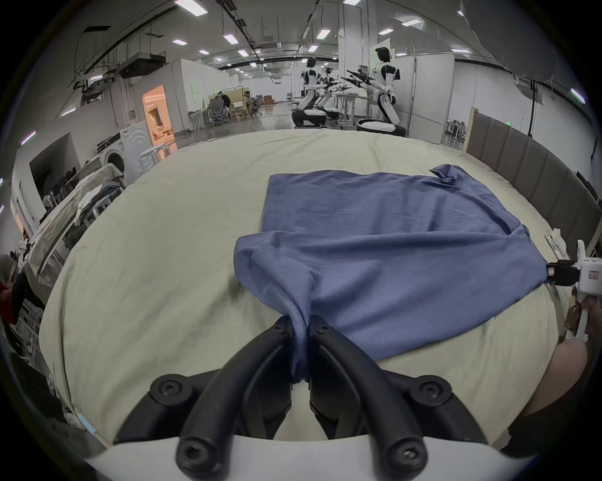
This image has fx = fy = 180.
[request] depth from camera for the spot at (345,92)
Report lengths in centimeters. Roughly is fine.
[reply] Along the camera's viewing axis, the spot at (345,92) is 288 cm out.
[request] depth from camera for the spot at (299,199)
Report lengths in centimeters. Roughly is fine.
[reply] Along the camera's viewing axis, the spot at (299,199) is 28 cm out.
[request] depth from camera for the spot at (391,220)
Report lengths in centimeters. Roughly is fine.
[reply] Along the camera's viewing axis, the spot at (391,220) is 24 cm out.
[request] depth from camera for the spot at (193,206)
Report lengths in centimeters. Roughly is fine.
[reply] Along the camera's viewing axis, the spot at (193,206) is 29 cm out.
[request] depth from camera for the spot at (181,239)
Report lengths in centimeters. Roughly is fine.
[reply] Along the camera's viewing axis, the spot at (181,239) is 23 cm out.
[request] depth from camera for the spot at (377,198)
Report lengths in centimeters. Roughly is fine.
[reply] Along the camera's viewing axis, the spot at (377,198) is 27 cm out.
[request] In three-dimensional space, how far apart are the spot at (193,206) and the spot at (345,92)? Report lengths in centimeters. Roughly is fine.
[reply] The vector from the spot at (193,206) to the spot at (345,92) has a length of 422 cm.
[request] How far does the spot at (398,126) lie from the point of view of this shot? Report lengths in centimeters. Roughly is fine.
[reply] From the lens, the spot at (398,126) is about 197 cm away.
